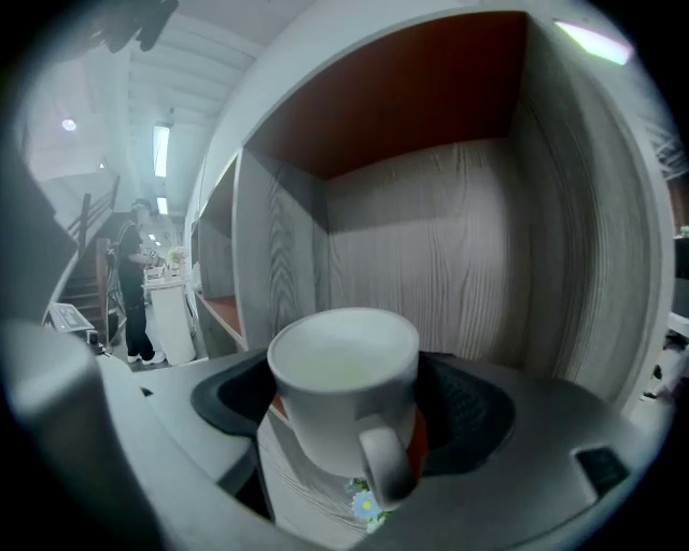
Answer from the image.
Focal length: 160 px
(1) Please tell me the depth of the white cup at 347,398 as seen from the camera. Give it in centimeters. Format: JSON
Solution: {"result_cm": 5.4}
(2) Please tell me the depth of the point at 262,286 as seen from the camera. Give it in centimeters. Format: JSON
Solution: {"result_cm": 15.9}
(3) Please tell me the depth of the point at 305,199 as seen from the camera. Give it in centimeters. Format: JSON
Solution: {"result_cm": 20.4}
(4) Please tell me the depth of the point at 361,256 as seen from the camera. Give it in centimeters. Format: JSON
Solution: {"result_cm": 21.1}
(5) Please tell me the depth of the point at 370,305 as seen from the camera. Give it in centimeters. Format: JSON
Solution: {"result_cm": 20.9}
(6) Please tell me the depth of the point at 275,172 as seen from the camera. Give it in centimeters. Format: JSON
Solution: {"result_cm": 16.4}
